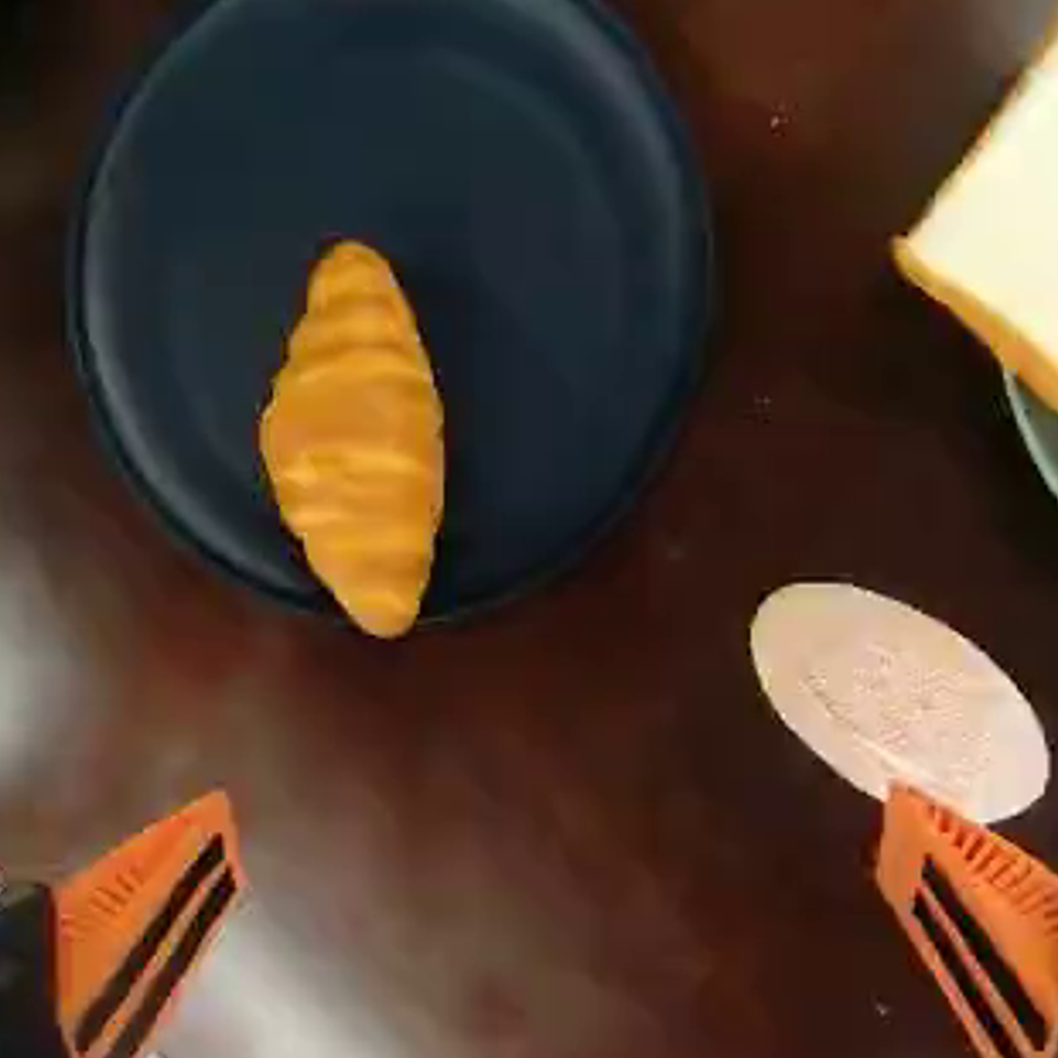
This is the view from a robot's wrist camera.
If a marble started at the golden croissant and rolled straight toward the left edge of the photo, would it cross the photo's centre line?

no

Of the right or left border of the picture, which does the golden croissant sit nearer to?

left

